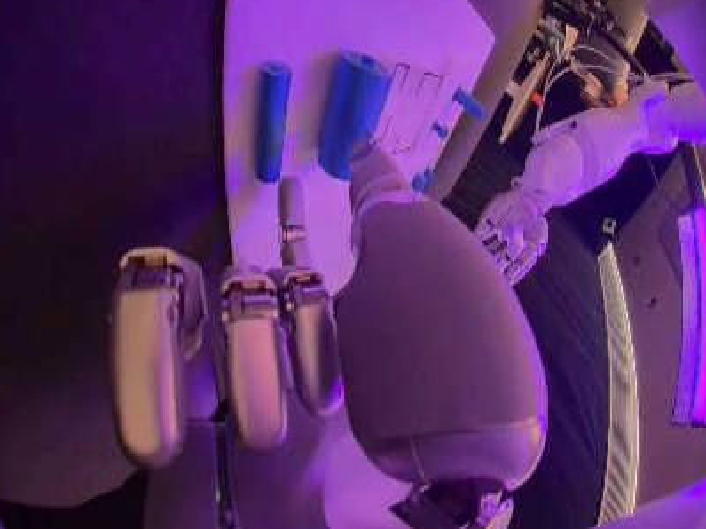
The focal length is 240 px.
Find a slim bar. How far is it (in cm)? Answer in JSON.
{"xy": [274, 119], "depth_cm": 10.8}
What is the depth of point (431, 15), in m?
0.153
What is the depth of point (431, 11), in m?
0.150
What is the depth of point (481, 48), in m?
0.258
